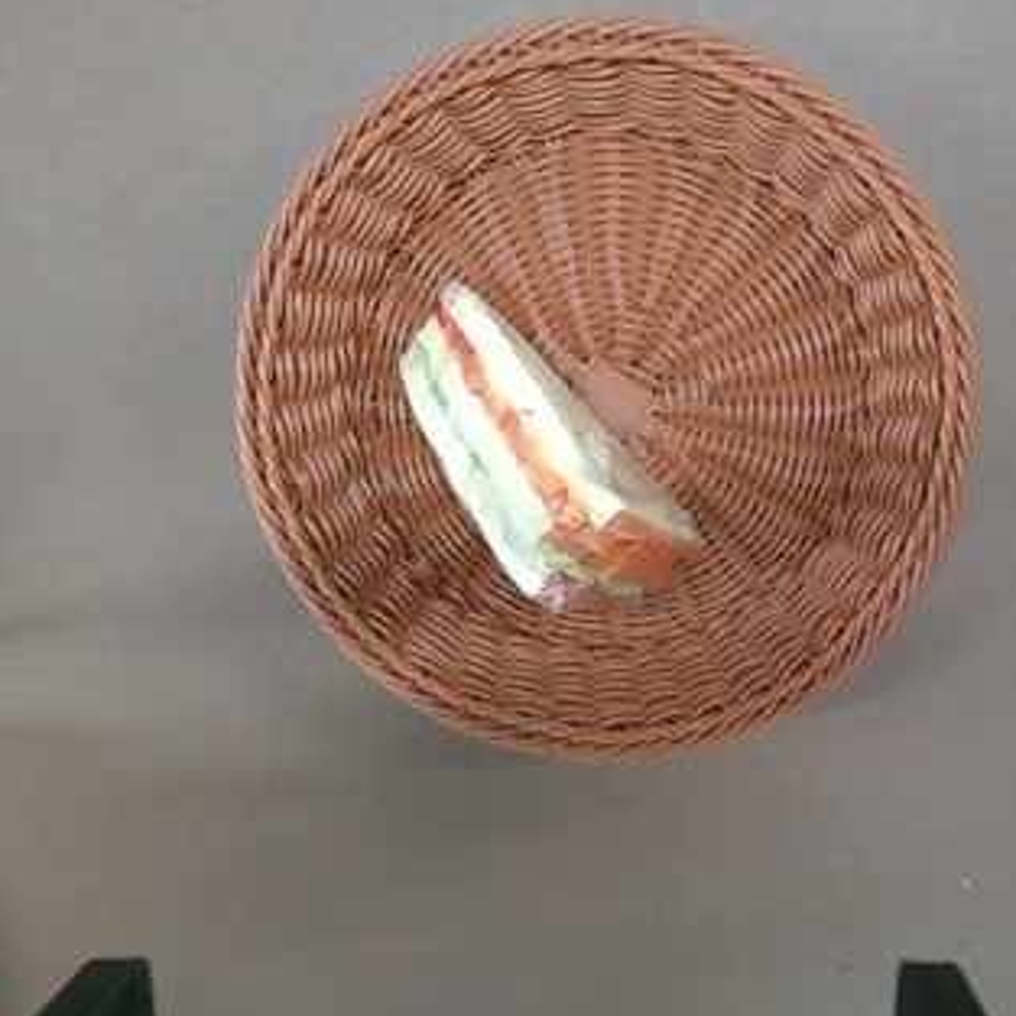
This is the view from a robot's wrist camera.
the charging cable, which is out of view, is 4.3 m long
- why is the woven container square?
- it's not square, it's round
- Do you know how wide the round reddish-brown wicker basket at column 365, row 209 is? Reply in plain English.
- The real width of the round reddish-brown wicker basket at column 365, row 209 is roughly 29cm.
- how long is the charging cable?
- the charging cable is 4.3 m long.
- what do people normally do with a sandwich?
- eat it
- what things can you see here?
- a wicker basket, a sandwich, and two dark gripper tips on a grey surface
